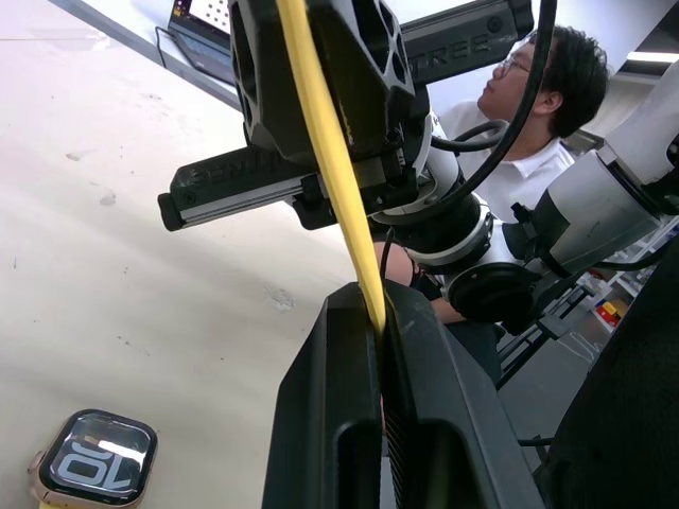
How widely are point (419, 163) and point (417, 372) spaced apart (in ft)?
0.355

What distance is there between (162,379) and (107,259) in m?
0.087

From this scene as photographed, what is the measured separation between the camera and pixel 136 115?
1.387ft

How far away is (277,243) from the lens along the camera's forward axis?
364 mm

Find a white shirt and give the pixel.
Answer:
[537, 168]

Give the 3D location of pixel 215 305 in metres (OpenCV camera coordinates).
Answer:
(-0.074, 0.032, 0.258)

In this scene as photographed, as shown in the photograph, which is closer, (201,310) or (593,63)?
(201,310)

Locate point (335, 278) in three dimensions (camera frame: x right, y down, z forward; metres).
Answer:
(0.001, 0.021, 0.367)

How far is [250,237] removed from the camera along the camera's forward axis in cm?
34.9

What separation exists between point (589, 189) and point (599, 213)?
0.055 ft

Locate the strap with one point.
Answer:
[330, 160]

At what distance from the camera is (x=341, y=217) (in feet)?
0.224

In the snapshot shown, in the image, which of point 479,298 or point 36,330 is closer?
point 36,330

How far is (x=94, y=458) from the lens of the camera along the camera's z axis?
0.144 m

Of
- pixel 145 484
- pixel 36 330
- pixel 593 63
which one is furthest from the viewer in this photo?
pixel 593 63

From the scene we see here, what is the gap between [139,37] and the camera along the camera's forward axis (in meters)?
0.897

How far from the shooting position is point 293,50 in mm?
57

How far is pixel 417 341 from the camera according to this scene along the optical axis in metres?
0.067

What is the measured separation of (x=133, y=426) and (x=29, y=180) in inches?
7.36
